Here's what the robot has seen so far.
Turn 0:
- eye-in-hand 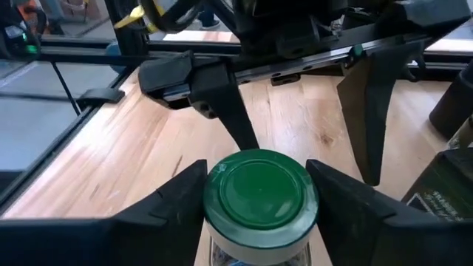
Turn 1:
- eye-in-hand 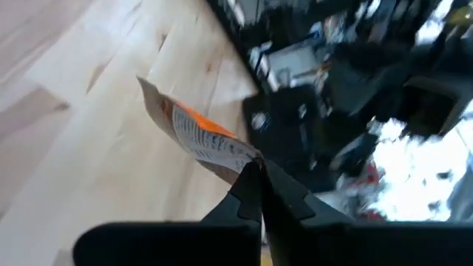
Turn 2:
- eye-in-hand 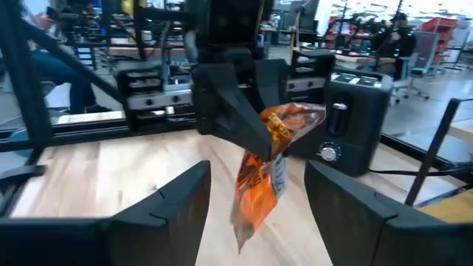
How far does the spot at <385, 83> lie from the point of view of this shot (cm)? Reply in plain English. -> It's about 45.6 cm away.
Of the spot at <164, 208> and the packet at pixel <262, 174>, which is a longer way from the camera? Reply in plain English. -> The packet at pixel <262, 174>.
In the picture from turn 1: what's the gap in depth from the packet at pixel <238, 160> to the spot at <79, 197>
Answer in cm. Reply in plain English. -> by 8.2 cm
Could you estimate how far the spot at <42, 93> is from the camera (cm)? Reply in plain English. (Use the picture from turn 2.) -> Maybe 44.5 cm.
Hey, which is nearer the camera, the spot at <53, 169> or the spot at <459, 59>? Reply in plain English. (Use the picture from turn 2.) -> The spot at <53, 169>, by the look of it.
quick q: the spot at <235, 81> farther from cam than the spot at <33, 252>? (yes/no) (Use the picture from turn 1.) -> Yes
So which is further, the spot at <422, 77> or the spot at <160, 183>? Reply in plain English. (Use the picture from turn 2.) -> The spot at <422, 77>, I'd say.
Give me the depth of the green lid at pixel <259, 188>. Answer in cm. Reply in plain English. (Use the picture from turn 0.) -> Somewhere near 8.8 cm.
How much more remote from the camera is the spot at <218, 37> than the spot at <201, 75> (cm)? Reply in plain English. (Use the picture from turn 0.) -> Something like 33.8 cm.
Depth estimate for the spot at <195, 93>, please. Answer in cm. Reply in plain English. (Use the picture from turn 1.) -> That's 39.2 cm.
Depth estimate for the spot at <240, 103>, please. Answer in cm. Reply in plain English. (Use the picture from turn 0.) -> 13.5 cm, roughly.
